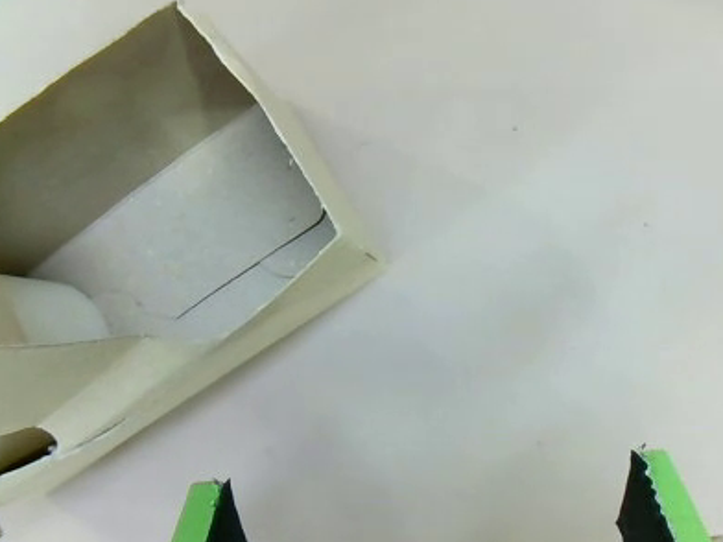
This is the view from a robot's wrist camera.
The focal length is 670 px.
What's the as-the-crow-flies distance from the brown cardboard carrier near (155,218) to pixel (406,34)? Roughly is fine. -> around 5 inches
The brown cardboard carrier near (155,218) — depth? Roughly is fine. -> around 11 inches
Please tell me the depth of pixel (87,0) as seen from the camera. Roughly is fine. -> around 11 inches
